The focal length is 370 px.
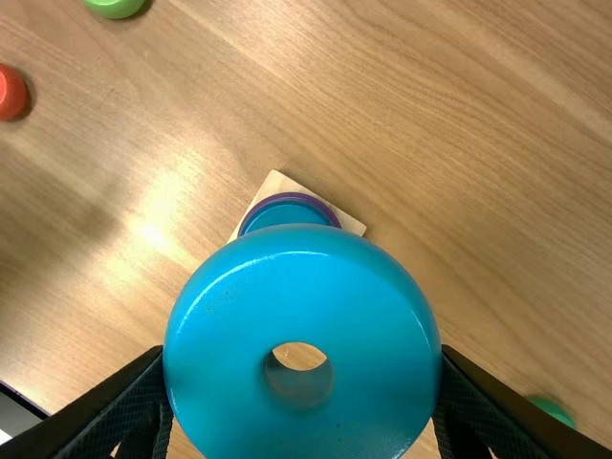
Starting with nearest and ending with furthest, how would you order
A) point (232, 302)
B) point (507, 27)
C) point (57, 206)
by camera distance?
point (232, 302)
point (507, 27)
point (57, 206)

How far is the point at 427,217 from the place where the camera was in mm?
295

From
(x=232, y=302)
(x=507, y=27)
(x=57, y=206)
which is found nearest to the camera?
(x=232, y=302)

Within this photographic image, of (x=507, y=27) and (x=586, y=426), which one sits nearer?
(x=507, y=27)

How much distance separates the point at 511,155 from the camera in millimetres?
290

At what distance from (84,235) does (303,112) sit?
8.05 inches

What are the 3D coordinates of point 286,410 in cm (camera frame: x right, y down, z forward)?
(-0.3, 4.0, 8.3)

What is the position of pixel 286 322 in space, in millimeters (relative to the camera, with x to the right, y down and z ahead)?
(-3, 19, 77)

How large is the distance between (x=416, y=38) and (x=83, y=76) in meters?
0.263

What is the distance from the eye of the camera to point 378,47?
285 millimetres

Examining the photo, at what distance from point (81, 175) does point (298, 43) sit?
203 mm

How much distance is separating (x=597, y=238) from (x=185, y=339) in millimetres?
340

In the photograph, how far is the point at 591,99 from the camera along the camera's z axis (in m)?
0.284

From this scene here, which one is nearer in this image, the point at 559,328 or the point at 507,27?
the point at 507,27

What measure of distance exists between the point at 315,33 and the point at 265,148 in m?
0.096

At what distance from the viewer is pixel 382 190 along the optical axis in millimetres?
294

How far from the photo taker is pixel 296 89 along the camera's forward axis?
0.948 ft

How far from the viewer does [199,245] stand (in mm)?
301

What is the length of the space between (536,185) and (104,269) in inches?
14.00

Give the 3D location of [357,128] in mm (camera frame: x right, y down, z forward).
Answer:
(45, -80, 291)

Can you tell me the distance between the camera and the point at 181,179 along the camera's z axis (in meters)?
0.297

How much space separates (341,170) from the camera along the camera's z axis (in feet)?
0.964

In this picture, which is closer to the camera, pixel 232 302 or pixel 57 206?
pixel 232 302
